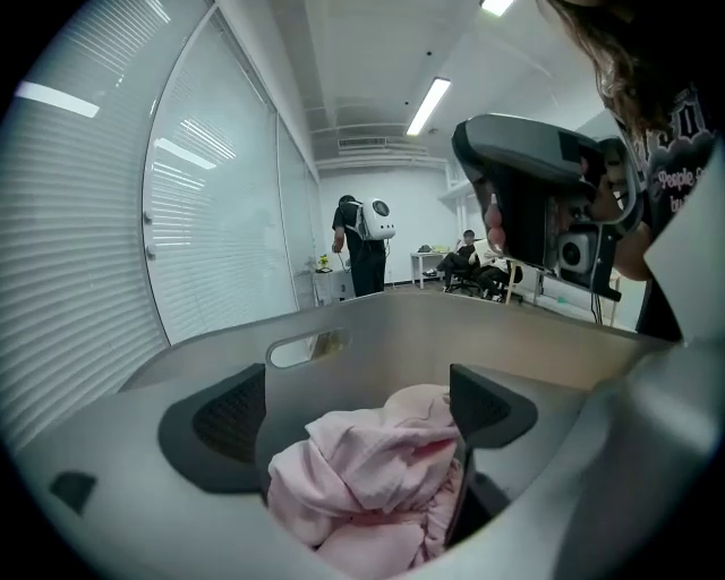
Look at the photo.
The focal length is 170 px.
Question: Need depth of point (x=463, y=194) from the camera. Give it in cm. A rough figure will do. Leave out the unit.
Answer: 329

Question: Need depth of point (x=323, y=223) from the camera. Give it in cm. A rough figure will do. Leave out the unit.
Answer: 355

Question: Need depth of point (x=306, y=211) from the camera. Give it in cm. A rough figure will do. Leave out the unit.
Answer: 211

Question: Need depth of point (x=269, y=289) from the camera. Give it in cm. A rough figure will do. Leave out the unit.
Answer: 99

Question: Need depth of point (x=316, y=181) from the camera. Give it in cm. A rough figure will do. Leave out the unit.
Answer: 304

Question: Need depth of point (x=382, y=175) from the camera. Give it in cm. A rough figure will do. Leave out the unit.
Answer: 349

